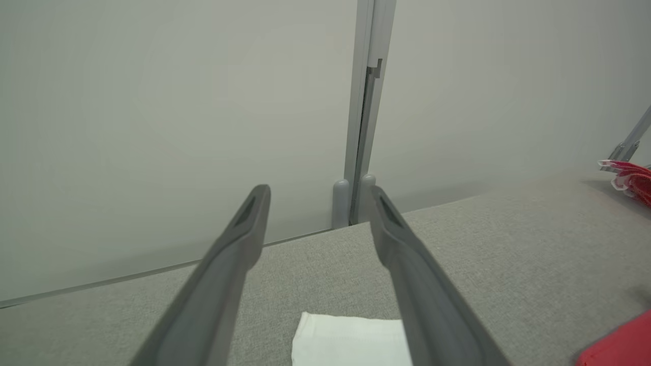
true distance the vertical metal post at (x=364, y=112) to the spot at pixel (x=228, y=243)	48.0 centimetres
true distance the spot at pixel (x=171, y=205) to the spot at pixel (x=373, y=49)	49.8 centimetres
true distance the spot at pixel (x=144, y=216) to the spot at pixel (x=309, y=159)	35.0 centimetres
